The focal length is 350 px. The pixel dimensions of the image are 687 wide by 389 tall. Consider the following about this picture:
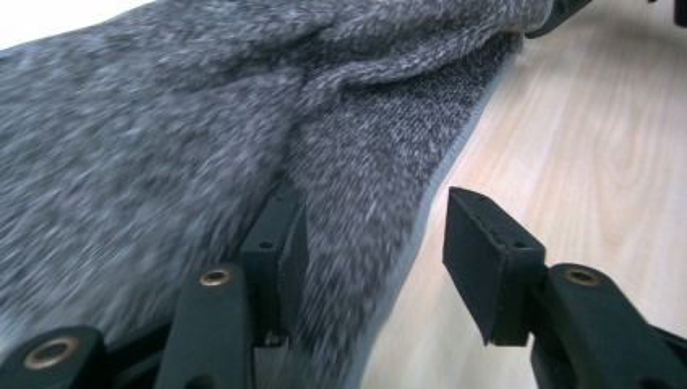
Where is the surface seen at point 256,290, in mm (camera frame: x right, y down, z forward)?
(-18, 20, 72)

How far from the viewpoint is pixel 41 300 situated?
8.6 cm

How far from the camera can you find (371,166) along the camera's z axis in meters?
0.153

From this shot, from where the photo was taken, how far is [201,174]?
0.392ft

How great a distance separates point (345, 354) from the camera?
0.091 m

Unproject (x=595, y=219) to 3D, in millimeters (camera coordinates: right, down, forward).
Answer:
(114, 12, 156)

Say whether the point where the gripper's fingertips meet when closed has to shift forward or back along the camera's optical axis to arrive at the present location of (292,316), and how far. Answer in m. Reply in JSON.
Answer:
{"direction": "back", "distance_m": 0.032}

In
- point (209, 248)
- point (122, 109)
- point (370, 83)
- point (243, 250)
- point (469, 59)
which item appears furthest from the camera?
point (469, 59)

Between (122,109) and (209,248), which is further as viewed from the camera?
(122,109)

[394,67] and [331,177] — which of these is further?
[394,67]

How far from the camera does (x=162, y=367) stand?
0.050 m

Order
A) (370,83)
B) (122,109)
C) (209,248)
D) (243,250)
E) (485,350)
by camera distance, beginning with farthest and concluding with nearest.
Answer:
(370,83)
(122,109)
(485,350)
(209,248)
(243,250)

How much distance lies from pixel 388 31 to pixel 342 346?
15.7 cm

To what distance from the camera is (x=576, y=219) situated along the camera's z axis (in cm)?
15.5

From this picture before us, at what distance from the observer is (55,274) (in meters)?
0.090

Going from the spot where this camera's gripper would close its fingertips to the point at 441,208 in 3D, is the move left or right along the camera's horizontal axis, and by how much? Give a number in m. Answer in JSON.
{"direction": "right", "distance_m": 0.031}

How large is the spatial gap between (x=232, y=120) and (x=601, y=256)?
0.165 meters

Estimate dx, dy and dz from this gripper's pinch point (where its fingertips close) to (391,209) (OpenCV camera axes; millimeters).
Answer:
(9, 0, 25)

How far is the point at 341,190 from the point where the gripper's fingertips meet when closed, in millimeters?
29

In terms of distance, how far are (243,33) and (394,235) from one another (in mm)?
129

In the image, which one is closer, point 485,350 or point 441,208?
point 485,350

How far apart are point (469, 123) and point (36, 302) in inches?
7.20

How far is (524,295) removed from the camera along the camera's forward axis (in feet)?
0.235

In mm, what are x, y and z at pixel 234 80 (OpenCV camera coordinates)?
(-53, -56, 173)

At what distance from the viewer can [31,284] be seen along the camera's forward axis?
89 mm

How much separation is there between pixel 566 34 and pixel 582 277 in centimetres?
25.5

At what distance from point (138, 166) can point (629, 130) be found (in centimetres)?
24.5
